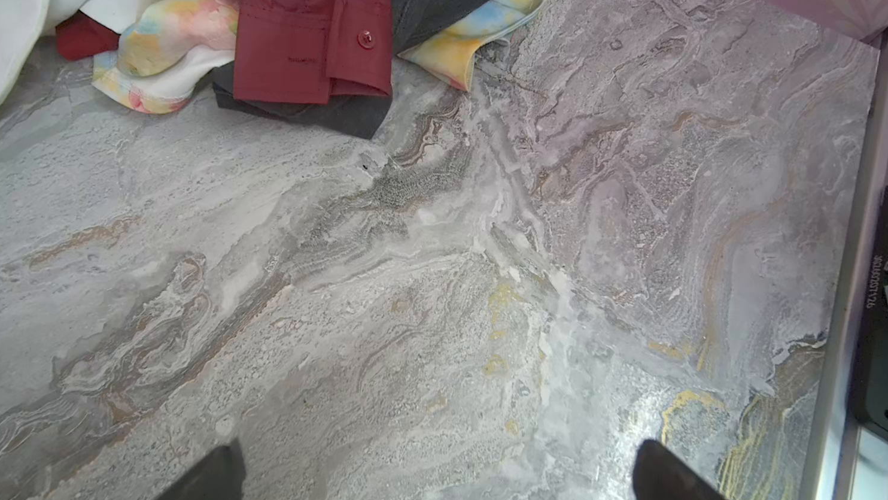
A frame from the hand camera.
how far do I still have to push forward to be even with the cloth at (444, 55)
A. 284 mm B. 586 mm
A.

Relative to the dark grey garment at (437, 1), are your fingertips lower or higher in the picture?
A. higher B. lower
B.

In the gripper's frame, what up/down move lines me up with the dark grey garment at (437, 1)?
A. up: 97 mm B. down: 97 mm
A.

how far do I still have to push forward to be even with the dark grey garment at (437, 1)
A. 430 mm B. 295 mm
B.

